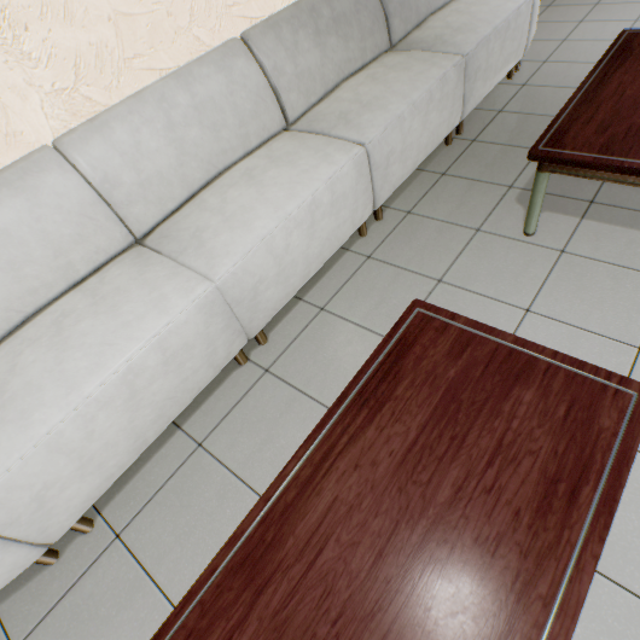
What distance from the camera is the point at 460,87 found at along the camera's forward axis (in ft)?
9.30

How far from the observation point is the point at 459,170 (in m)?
2.91

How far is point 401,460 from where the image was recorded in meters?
1.11

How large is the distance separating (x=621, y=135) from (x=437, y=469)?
1.91 meters

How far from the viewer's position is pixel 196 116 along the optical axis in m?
2.12

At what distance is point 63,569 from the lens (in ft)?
5.48

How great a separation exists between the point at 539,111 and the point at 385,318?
2443mm

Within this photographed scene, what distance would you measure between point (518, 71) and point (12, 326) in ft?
14.7

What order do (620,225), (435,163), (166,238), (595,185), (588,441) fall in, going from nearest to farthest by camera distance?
(588,441) → (166,238) → (620,225) → (595,185) → (435,163)

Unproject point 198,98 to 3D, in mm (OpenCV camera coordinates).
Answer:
(-636, -1162, 2129)

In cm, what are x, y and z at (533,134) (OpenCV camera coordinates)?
(165, -142, 300)

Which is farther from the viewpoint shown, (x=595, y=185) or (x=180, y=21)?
(x=595, y=185)

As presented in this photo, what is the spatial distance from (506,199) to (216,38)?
2.02m

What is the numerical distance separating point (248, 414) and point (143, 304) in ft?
2.37

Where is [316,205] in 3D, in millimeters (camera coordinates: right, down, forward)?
(-12, -598, 2083)

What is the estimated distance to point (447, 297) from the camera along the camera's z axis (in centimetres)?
215

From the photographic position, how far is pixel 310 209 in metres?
2.06

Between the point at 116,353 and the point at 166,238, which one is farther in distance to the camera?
the point at 166,238

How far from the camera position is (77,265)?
1870 millimetres

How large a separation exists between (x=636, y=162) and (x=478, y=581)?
1885 mm

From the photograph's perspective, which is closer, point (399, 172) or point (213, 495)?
point (213, 495)

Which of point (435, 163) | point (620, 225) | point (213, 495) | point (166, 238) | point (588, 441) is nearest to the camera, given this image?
point (588, 441)

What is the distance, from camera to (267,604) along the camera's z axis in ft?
3.13
